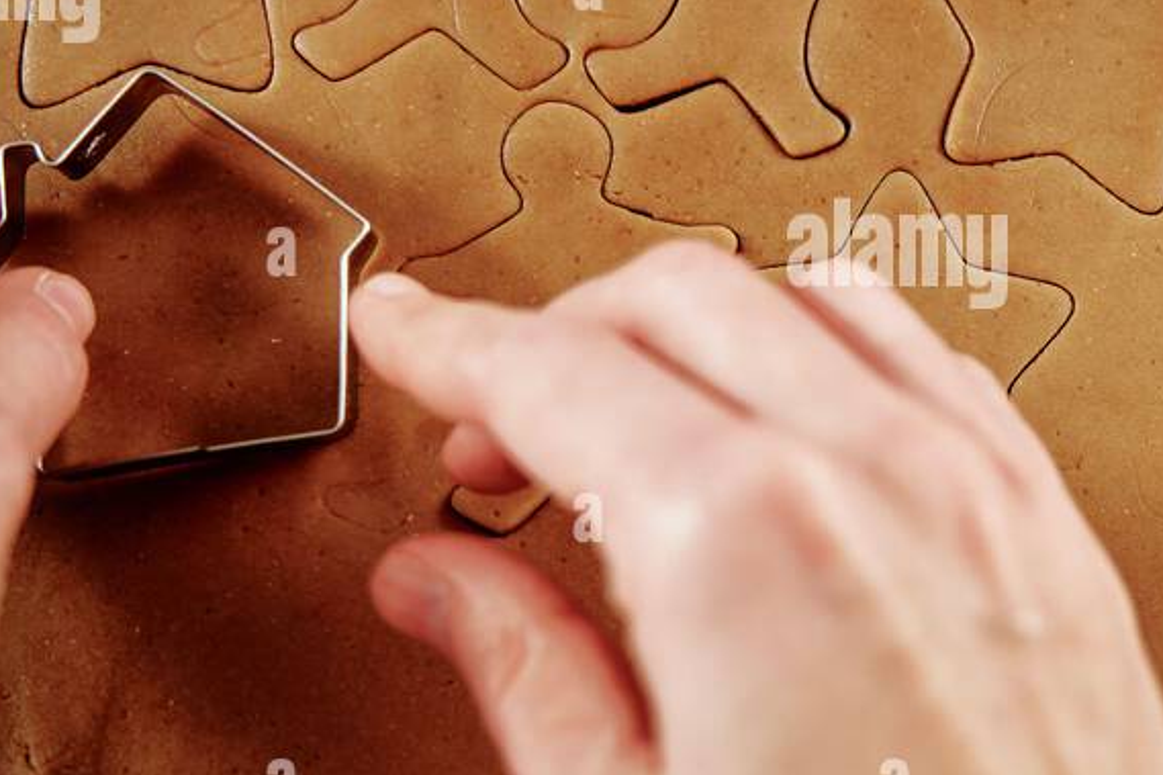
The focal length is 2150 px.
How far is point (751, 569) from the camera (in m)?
0.264
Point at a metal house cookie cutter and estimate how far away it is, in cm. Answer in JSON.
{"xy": [97, 156], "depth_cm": 38.4}
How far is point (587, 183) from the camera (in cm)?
38.7
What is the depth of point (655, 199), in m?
0.387
